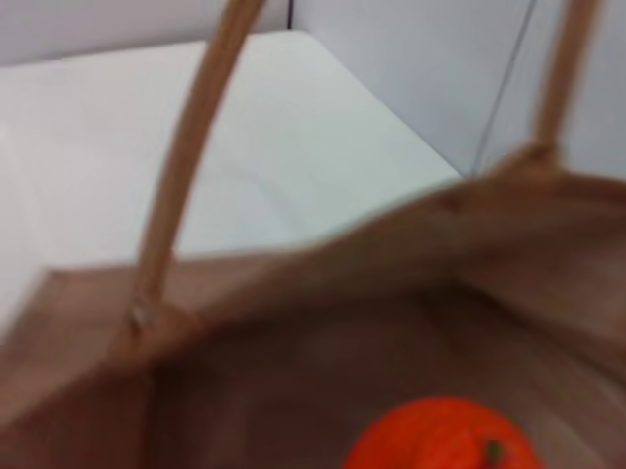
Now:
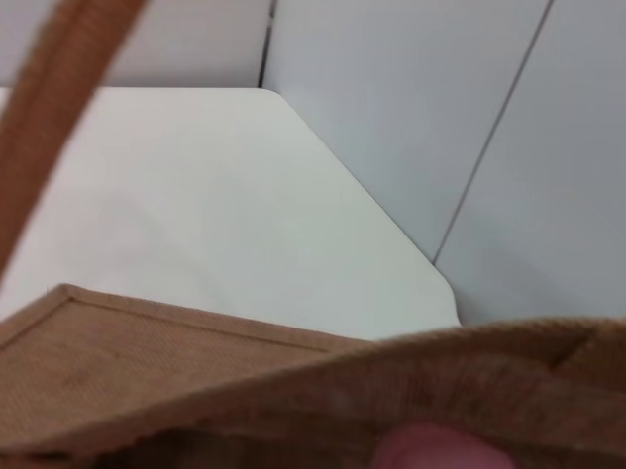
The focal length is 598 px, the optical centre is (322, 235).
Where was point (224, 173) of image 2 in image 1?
[276, 120]
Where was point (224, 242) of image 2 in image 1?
[288, 181]
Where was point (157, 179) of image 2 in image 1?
[222, 132]
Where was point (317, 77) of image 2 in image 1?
[348, 19]
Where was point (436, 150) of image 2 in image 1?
[465, 80]
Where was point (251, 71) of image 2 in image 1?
[282, 18]
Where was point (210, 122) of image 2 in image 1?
[255, 73]
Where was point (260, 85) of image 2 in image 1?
[292, 30]
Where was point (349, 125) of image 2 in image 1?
[382, 62]
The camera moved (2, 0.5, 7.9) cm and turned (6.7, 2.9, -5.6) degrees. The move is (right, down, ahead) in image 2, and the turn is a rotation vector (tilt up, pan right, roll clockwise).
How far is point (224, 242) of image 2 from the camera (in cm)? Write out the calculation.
Match in image 1: (288, 181)
Lens distortion: small
Without the rotation = (288, 181) rotated by (-6.7, -2.9, 5.6) degrees = (260, 246)
Disparity in x = 260 - 224 = 36 px
Pixels from centre = 260 - 322 = -62 px
Depth = (focal length × move right - pixels from centre × move ahead) / disparity = (598 × 2 - (-62) × 7.9) / 36 = (1196 - (-489.8)) / 36 = 1685.8 / 36 = 46.8 cm
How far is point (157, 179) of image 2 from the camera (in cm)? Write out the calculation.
Match in image 1: (222, 132)
Lens distortion: small
Without the rotation = (222, 132) rotated by (-6.7, -2.9, 5.6) degrees = (199, 192)
Disparity in x = 199 - 157 = 42 px
Pixels from centre = 199 - 322 = -123 px
Depth = (focal length × move right - pixels from centre × move ahead) / disparity = (598 × 2 - (-123) × 7.9) / 42 = (1196 - (-971.7)) / 42 = 2167.7 / 42 = 51.6 cm
